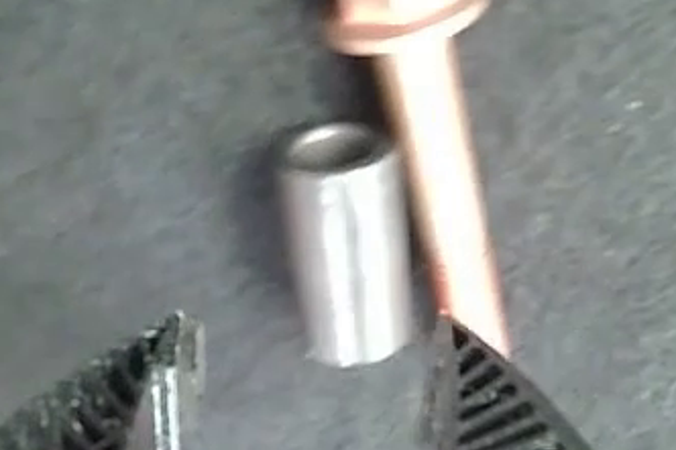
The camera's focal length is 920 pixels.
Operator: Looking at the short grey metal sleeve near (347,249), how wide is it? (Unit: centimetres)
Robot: about 2.1 centimetres
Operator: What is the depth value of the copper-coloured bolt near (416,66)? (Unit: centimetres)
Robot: about 14.1 centimetres
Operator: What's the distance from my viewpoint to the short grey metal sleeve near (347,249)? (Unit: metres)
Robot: about 0.154 metres
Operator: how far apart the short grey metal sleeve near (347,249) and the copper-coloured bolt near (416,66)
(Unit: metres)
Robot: about 0.032 metres
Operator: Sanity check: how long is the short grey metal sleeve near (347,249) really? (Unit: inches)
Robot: about 1.7 inches
